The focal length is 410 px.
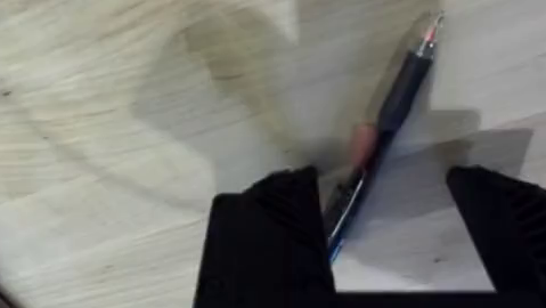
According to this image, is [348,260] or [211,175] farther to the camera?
[348,260]

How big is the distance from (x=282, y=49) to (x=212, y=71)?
0.032 meters

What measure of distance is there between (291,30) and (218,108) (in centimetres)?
4.8

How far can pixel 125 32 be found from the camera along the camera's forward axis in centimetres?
17.3

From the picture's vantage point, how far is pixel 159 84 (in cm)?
18.4

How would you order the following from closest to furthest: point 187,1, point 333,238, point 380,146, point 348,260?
point 187,1
point 380,146
point 333,238
point 348,260

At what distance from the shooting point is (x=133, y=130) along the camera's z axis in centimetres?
19.6

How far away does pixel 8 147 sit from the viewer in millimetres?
201

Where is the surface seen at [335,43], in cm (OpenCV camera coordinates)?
(2.6, -4.6, 17.3)

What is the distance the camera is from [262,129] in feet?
0.637

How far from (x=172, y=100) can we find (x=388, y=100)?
96mm

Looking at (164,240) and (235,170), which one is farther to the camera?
(164,240)

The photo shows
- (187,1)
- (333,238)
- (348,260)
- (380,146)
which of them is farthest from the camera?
(348,260)

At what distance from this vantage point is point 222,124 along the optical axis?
0.193 meters

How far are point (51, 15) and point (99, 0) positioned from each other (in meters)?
0.021

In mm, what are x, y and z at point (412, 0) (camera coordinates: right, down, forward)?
(56, -62, 164)

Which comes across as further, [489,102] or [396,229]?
[396,229]

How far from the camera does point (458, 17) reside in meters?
0.167

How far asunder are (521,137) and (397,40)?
81mm

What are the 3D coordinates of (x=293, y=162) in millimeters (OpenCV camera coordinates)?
(10, 4, 203)

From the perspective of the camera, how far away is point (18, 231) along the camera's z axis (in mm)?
227

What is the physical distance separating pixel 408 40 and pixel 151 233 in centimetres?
16.2

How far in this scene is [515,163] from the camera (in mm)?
201
